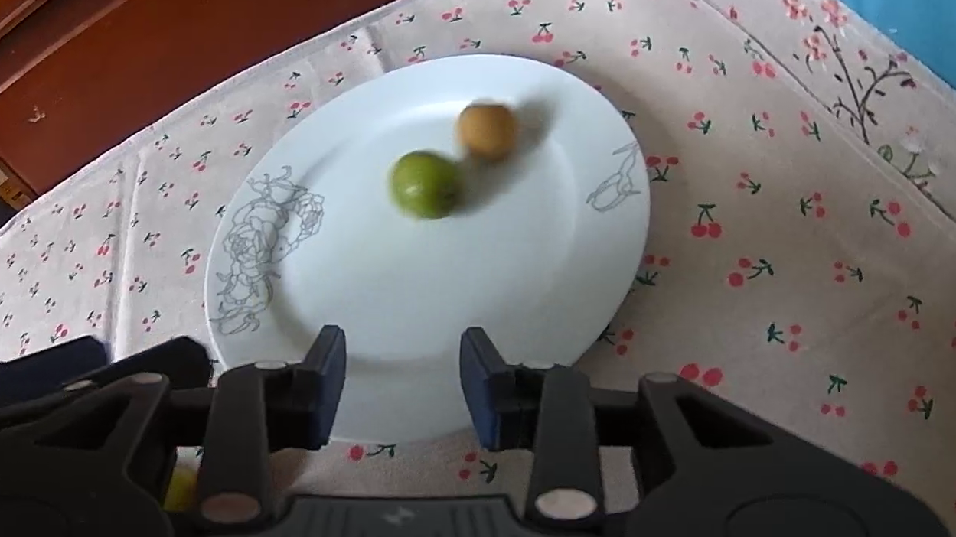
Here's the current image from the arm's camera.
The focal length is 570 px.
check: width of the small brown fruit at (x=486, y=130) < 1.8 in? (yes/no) yes
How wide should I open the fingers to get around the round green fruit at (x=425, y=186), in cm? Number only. 3.3
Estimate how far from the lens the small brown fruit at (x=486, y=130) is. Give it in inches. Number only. 9.8
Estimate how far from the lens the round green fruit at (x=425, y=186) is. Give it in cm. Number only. 24.1
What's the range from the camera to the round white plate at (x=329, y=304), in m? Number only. 0.242
